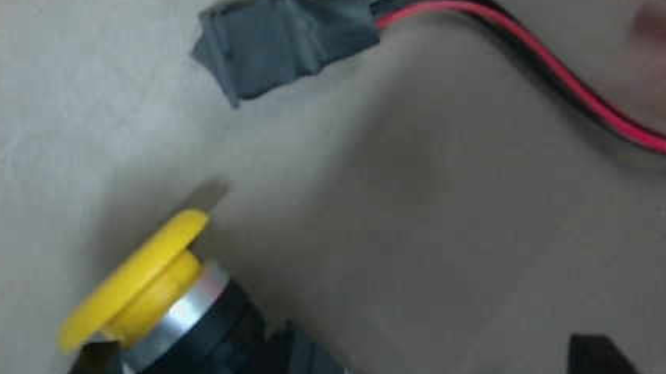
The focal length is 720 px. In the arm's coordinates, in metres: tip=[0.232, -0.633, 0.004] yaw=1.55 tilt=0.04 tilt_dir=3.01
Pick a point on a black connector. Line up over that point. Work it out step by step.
Black connector: pixel (288, 44)
Where the gripper would land: (340, 355)
Error right in the picture ≈ -0.010 m
Error up in the picture ≈ 0.069 m
Picture right, in the arm's axes = (cos(yaw), sin(yaw)) = (cos(1.55), sin(1.55)) = (0.021, 1.000)
Picture up, in the arm's axes = (-sin(yaw), cos(yaw)) = (-1.000, 0.021)
Move = error right × picture right + error up × picture up = -0.010 × (0.021, 1.000) + 0.069 × (-1.000, 0.021) = (-0.069, -0.009) m
Goal = tip + move = (0.232, -0.633) + (-0.069, -0.009) = (0.163, -0.642) m
Distance to move = √((-0.069)² + (-0.009)²) = 0.070 m
Lined up already (within 0.02 m)? 0.070 ≥ 0.02, so no
